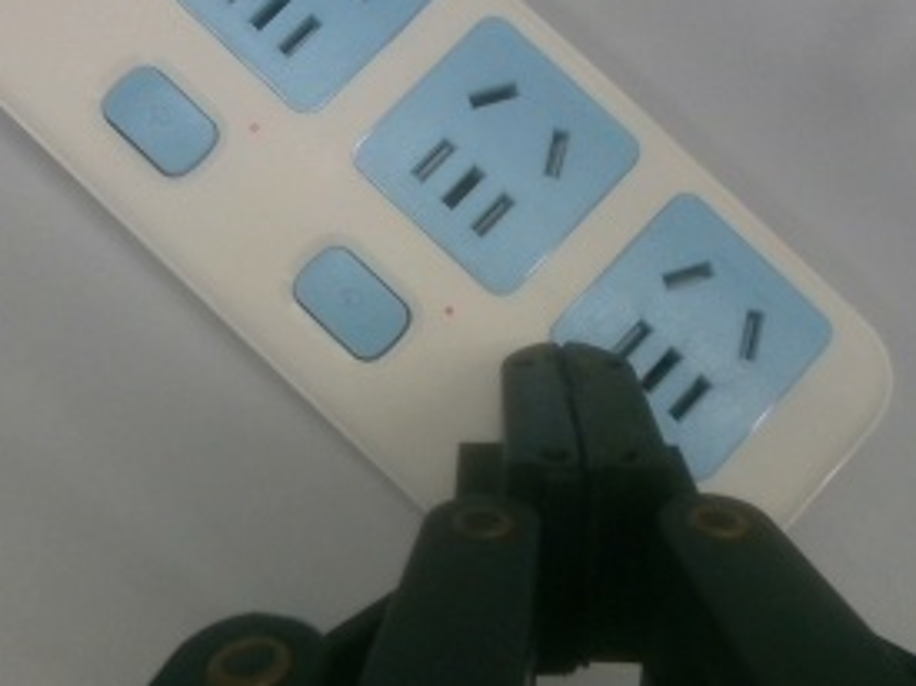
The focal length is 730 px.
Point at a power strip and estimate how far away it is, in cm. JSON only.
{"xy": [331, 121], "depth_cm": 11.4}
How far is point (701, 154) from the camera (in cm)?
14.8
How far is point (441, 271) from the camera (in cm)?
11.3
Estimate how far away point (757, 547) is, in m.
0.067
